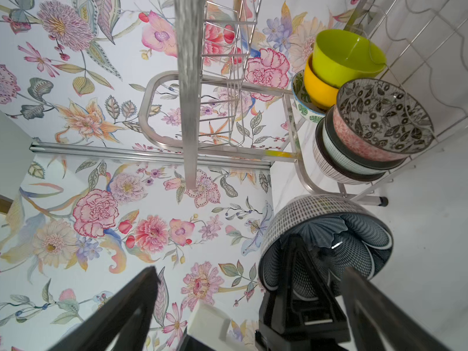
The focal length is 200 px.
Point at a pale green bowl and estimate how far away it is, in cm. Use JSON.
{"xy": [346, 56], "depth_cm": 34.5}
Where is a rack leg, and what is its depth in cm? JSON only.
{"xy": [377, 201], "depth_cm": 32.9}
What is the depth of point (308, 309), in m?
0.18
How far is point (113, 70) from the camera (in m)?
0.52
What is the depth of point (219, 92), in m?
0.59
